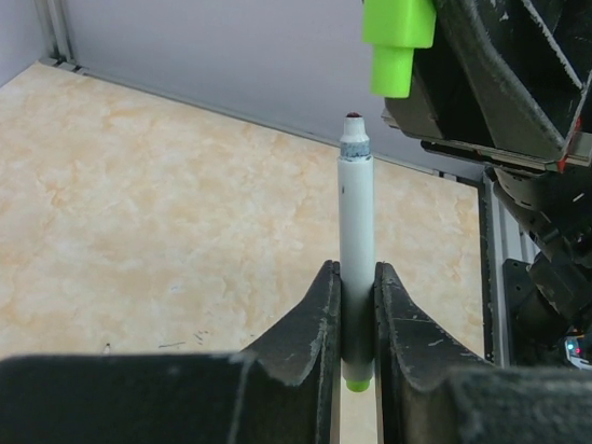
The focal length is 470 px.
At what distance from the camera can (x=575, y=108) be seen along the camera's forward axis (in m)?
0.131

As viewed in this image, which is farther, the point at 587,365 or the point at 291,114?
the point at 291,114

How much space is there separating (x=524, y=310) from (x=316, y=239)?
0.266m

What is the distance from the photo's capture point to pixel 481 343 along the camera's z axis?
0.524 m

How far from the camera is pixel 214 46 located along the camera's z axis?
2.424 feet

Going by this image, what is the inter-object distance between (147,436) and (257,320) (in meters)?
0.486

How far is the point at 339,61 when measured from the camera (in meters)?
0.699

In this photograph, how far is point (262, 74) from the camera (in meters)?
0.751

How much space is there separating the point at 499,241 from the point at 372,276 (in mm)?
575

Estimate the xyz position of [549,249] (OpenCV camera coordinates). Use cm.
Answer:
(16.3, 1.8, 28.1)

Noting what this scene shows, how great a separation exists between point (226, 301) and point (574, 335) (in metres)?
0.391

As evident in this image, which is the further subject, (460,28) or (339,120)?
(339,120)

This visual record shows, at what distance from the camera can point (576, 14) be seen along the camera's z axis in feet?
0.458

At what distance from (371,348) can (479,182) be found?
0.683 metres

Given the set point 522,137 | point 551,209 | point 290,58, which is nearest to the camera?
point 522,137

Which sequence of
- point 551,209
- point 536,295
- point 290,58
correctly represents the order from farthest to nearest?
1. point 290,58
2. point 536,295
3. point 551,209

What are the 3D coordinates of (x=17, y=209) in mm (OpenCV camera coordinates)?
(-309, -14, 567)

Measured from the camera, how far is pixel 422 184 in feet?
2.270

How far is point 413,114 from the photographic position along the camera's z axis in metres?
0.151

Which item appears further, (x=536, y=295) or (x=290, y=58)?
(x=290, y=58)

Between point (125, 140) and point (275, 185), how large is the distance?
0.697ft

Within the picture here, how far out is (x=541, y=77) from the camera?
0.129 metres

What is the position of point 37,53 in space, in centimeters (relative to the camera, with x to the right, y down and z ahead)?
(-39.5, -26.1, 76.8)
